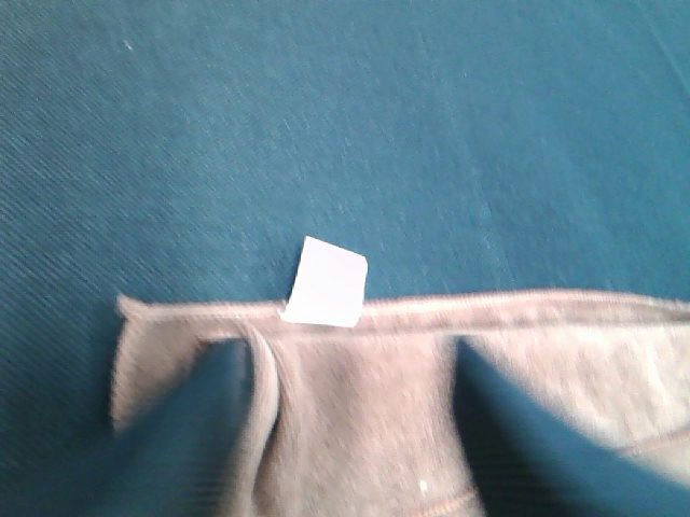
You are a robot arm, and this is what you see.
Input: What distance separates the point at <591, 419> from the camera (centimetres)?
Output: 24.9 cm.
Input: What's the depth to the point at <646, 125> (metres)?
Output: Depth: 0.429 m.
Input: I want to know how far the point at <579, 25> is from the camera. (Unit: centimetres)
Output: It's about 43.0 cm away.
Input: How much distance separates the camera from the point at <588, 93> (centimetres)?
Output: About 39.5 cm from the camera.
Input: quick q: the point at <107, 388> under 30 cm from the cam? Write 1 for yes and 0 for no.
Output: 1
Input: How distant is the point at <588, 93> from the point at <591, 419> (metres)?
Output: ~0.248 m
